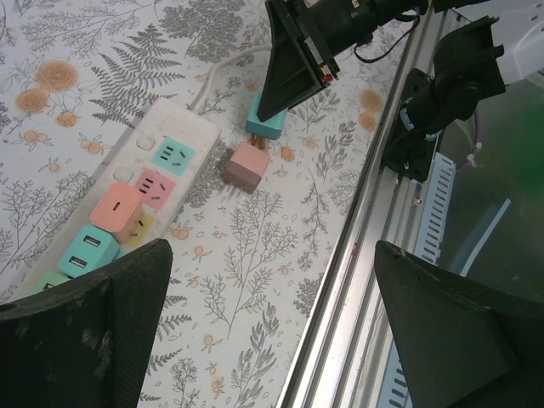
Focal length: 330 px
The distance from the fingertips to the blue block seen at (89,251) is 173 millimetres.
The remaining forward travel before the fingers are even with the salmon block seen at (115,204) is 92 millimetres.
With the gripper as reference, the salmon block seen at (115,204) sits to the left.
